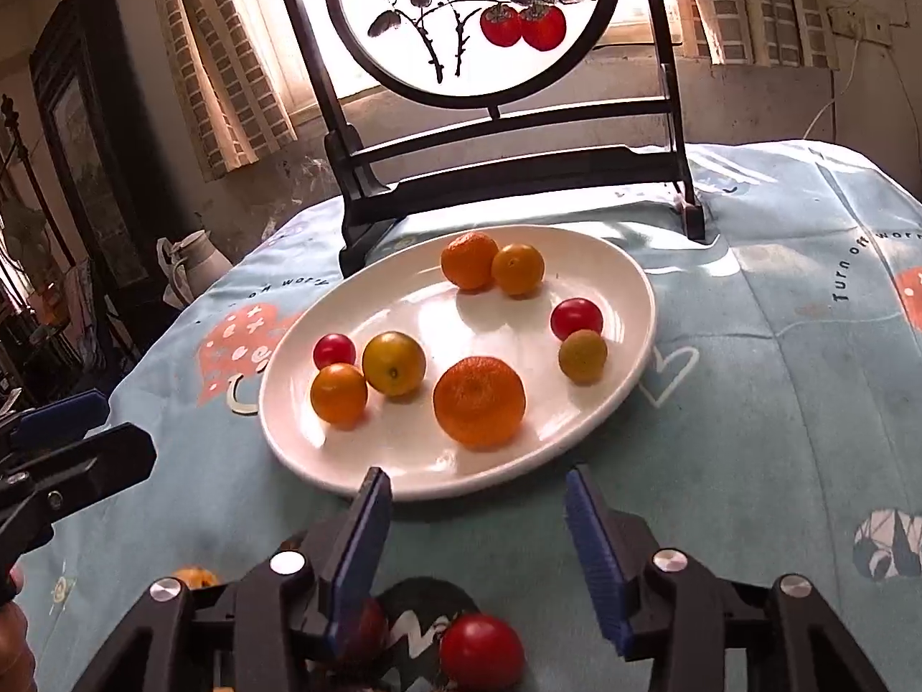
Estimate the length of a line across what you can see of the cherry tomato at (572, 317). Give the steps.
True size ≈ 3.1 cm
Edge pixels: (550, 322), (601, 313)
Size in the image = sqrt((601 - 550)^2 + (322 - 313)^2) = 52 px
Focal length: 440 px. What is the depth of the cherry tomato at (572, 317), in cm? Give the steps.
Distance from the camera = focal length * true size / size in the image = 440 * 3.1 / 52 = 26.2 cm
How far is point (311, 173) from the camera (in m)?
1.019
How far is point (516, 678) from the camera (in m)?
0.129
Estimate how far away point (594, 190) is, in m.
0.451
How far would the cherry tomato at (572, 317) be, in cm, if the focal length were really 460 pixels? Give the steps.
Distance from the camera = focal length * true size / size in the image = 460 * 3.1 / 52 = 27.4 cm
